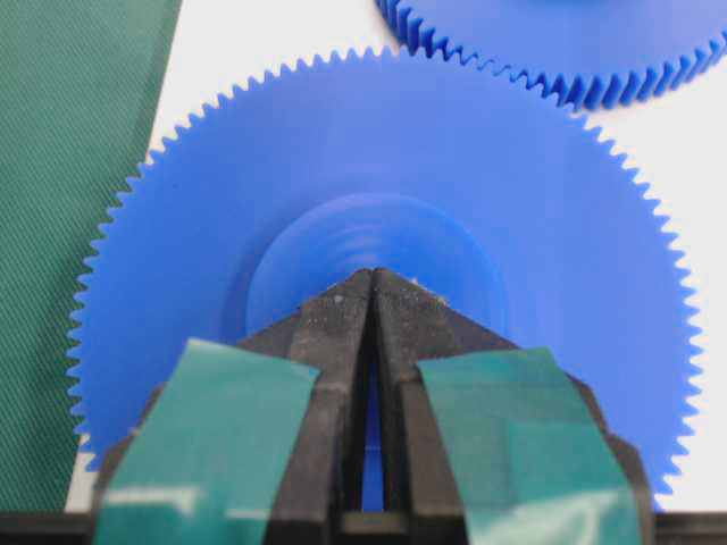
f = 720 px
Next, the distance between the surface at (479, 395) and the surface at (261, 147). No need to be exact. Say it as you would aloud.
Nine centimetres.
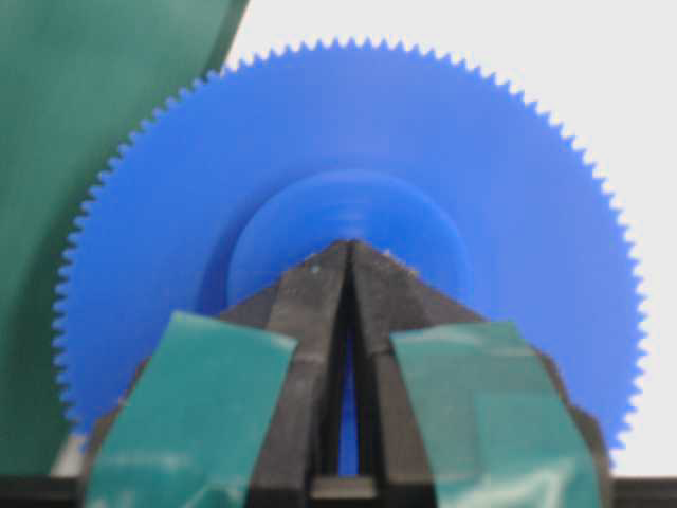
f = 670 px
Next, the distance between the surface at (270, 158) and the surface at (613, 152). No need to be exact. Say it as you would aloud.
Eight centimetres.
